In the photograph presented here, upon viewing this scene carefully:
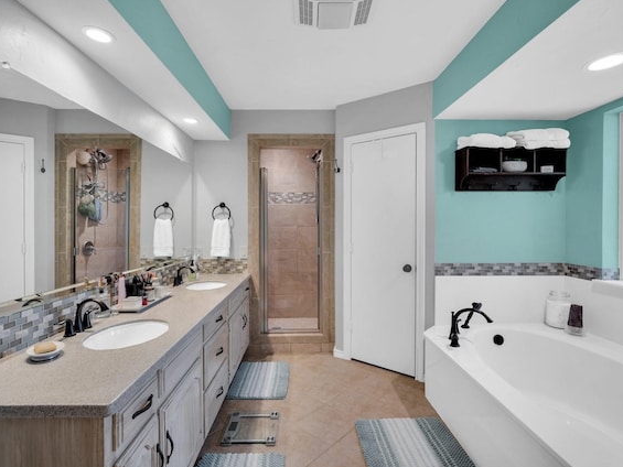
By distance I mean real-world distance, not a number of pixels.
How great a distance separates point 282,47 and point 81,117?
1.28 m

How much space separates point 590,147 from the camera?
227 cm

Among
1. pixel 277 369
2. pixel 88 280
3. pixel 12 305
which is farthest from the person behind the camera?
pixel 277 369

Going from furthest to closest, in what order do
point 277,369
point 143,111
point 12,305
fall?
1. point 277,369
2. point 143,111
3. point 12,305

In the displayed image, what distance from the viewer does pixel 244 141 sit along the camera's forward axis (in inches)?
125

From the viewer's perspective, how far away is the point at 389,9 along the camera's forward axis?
66.2 inches

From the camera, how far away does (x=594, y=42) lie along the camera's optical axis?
1422 mm

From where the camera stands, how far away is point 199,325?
1614mm

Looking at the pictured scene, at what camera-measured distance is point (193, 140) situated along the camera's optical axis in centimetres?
316

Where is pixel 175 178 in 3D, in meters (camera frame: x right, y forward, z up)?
(-1.22, 2.77, 0.49)

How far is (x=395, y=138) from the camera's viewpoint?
106 inches

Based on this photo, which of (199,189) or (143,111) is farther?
(199,189)

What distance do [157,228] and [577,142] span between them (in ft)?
11.0

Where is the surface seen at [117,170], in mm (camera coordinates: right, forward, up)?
(-1214, 1925, 397)

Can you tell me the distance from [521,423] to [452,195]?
5.44 feet

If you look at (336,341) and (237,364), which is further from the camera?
(336,341)

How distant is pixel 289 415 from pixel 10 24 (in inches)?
99.0

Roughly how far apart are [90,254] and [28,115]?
2.41 feet

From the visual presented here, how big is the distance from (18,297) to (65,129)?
0.80 metres

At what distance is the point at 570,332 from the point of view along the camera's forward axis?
2.18 metres

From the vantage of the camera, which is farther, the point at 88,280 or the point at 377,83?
the point at 377,83

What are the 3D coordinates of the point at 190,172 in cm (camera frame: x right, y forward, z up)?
(-120, 306, 61)

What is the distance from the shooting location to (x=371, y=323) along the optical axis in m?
2.87
